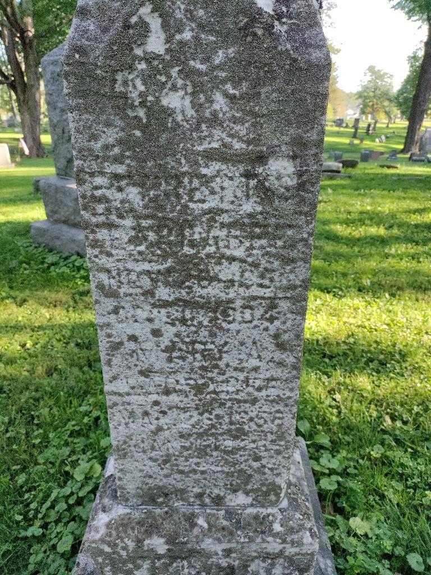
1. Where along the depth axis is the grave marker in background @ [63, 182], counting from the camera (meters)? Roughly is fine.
I'd estimate 4.10 meters.
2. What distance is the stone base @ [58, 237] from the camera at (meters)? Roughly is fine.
4.16 meters from the camera.
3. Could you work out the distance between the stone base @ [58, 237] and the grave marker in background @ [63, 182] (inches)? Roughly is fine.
Looks like 16 inches.
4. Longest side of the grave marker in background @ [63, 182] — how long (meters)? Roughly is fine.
About 1.45 meters.
